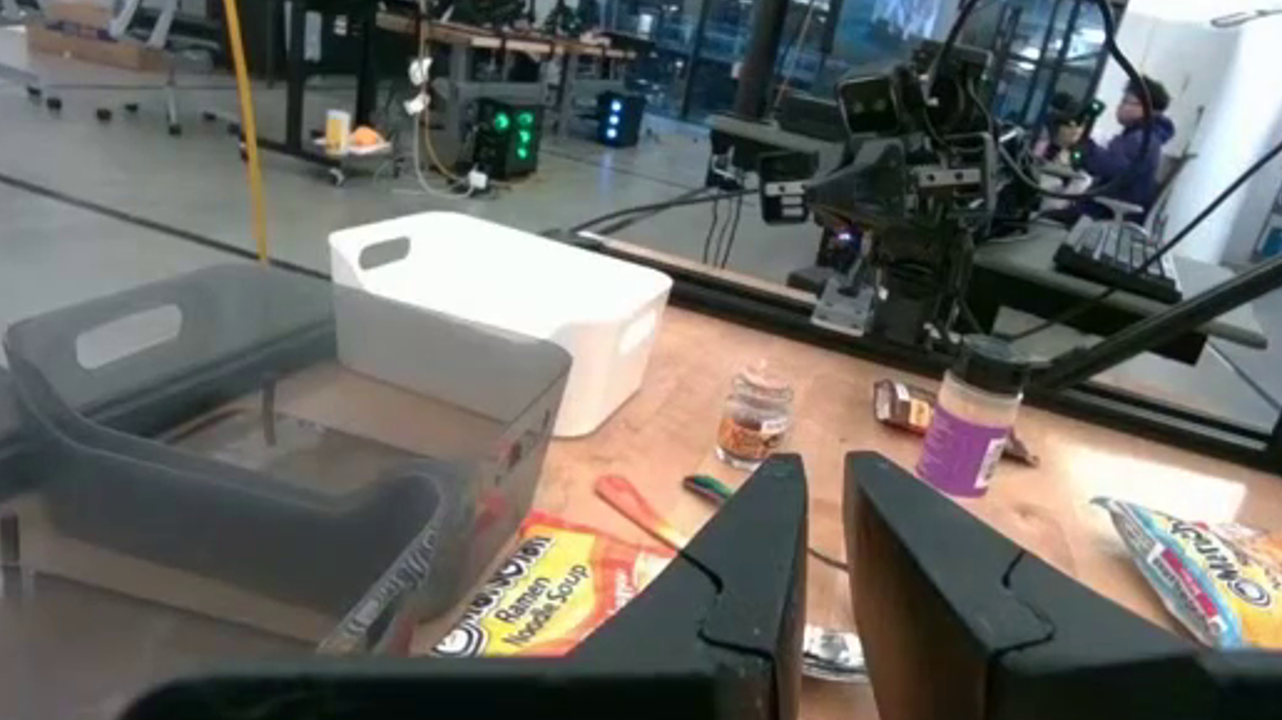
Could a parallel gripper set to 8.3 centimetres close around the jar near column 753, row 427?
Yes.

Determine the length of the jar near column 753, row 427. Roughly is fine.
The maximum extent of the jar near column 753, row 427 is roughly 6 centimetres.

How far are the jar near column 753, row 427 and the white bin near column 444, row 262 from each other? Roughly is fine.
The real-world distance between the jar near column 753, row 427 and the white bin near column 444, row 262 is approximately 28 centimetres.

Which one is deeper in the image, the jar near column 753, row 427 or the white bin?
Seen from the camera, of the white bin and the jar near column 753, row 427 the further one is the white bin.

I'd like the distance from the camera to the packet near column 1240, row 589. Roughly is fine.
The depth of the packet near column 1240, row 589 is 41 centimetres.

